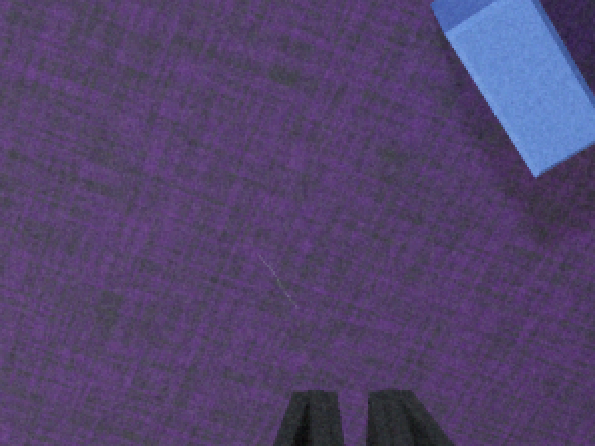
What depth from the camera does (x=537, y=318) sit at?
0.264 meters

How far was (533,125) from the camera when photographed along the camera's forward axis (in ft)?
0.708

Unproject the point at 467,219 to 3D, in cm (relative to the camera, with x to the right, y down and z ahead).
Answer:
(4.0, -0.1, 25.2)

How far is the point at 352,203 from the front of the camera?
25.0 centimetres

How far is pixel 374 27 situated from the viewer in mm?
231

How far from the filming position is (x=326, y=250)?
0.837 feet

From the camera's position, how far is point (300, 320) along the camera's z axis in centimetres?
26.4

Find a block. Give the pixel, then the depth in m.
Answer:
(521, 67), 0.210 m

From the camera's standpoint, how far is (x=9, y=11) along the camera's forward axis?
0.228 meters

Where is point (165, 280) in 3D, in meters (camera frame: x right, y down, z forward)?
(-0.032, 0.014, 0.258)

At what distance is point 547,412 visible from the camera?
277 millimetres
